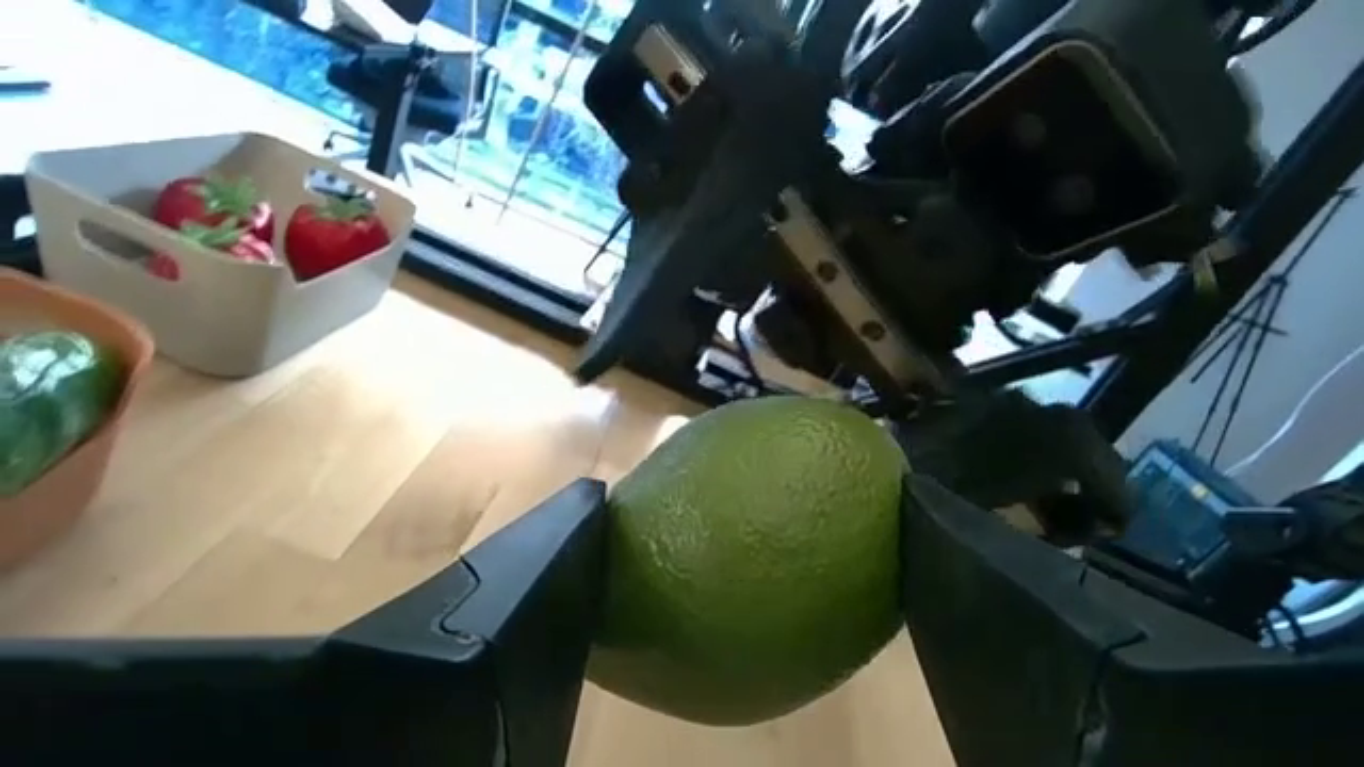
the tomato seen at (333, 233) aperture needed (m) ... 0.07
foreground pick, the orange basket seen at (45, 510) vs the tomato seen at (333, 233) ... orange basket
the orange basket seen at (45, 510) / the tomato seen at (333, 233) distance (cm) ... 27
